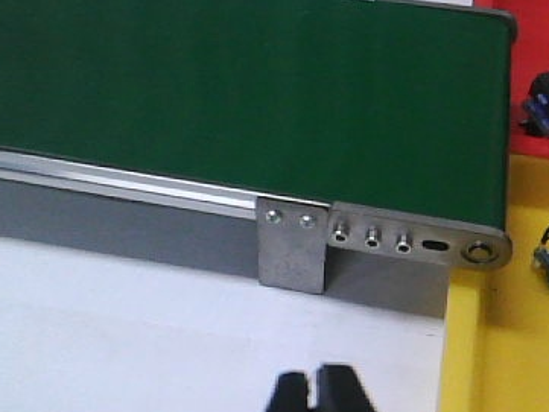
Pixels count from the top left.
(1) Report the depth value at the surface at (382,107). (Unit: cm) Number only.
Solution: 36.4
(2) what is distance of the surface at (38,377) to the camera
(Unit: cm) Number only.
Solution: 35.4
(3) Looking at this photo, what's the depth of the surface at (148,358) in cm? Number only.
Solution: 35.9
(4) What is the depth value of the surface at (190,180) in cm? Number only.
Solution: 33.7
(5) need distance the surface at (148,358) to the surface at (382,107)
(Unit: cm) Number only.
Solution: 16.5
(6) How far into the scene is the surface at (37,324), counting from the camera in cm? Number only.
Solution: 37.1
